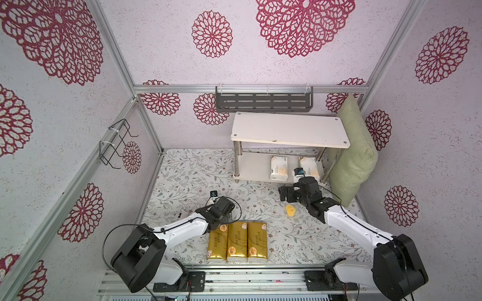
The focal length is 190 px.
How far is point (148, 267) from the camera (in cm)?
42.4
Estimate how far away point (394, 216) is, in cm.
83.0
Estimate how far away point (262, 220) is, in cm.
92.5
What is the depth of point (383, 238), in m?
0.456
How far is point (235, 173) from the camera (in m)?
1.011
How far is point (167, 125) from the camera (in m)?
1.137
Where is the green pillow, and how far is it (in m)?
(352, 165), 0.775 m
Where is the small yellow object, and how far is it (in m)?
(291, 210), 0.934 m
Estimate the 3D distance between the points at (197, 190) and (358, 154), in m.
0.788
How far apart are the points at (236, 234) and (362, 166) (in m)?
0.586
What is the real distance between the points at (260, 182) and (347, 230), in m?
0.580
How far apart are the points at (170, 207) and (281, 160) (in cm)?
64.6
